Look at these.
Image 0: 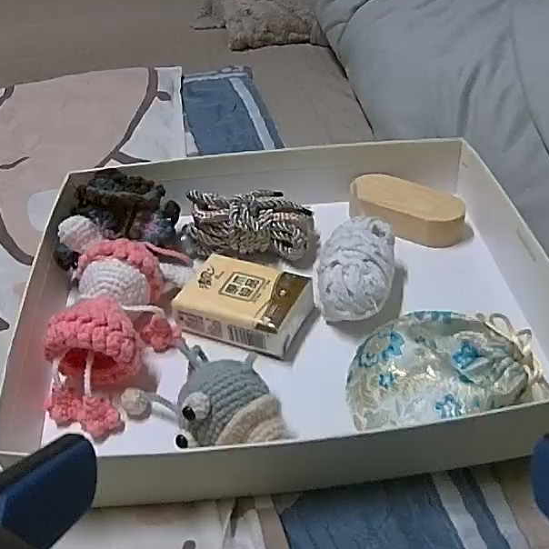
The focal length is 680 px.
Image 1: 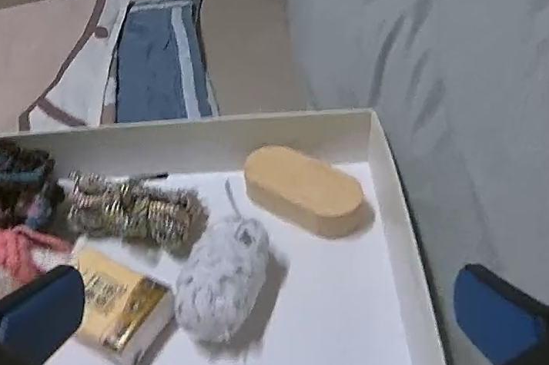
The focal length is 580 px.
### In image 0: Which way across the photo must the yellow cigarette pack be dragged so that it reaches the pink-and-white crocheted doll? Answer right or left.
Left

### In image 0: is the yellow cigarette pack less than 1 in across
Nope

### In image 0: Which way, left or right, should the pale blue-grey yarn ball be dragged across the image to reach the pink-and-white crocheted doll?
Left

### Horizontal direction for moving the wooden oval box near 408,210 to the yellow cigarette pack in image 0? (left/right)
Left

